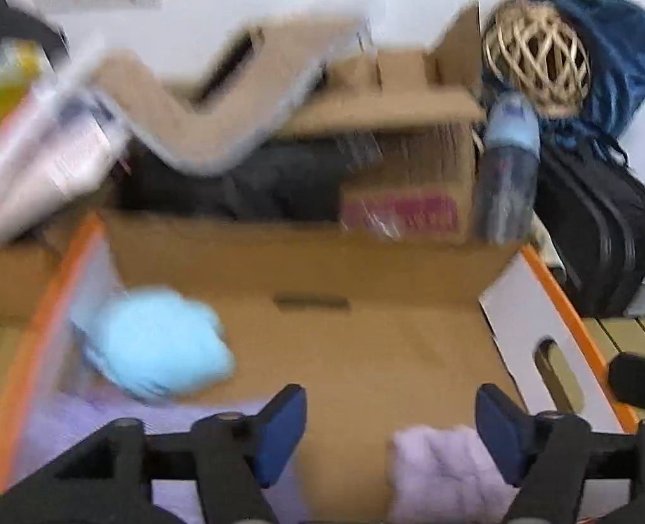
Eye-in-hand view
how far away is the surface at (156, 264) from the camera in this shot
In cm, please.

Approx. 34.0cm.

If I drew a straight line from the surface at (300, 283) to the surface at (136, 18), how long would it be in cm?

Approx. 66.3cm.

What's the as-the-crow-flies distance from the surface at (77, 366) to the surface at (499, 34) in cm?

Approx. 75.9cm.

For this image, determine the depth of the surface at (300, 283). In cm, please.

Approx. 36.1cm.

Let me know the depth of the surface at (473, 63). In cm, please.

Approx. 48.9cm.

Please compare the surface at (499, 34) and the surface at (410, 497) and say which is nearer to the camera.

The surface at (410, 497).

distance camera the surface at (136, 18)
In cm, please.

Approx. 72.3cm.

